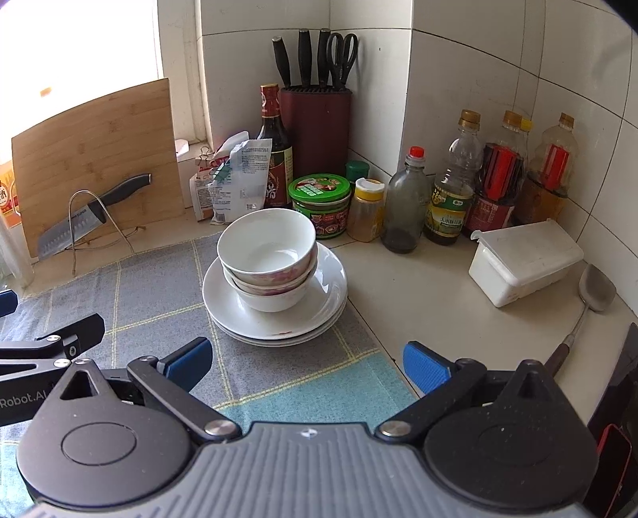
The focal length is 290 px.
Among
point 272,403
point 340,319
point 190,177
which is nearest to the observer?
point 272,403

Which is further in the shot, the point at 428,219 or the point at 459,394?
the point at 428,219

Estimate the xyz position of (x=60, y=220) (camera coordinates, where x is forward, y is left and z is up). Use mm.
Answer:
(392, 452, 95)

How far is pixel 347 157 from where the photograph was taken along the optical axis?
55.7cm

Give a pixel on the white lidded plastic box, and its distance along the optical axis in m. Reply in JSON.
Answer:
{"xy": [526, 259], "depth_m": 0.350}

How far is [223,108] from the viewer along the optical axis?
0.485 metres

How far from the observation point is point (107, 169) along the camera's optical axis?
398 millimetres

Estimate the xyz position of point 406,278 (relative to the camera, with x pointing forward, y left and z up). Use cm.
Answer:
(42.9, -14.8, -0.9)

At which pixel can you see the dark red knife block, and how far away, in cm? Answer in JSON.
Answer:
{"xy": [319, 132], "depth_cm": 48.3}

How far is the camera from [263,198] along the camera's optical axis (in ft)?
1.661

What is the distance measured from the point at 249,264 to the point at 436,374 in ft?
0.918

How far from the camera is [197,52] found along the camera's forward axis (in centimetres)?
44.1

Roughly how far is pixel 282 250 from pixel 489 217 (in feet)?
1.219

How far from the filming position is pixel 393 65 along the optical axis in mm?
346

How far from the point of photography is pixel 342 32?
1.365ft

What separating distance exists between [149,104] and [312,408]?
51.2cm

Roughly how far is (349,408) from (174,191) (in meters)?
0.421

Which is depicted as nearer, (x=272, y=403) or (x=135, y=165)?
(x=272, y=403)

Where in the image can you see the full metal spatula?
[594, 287]

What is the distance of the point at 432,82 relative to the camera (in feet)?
1.123
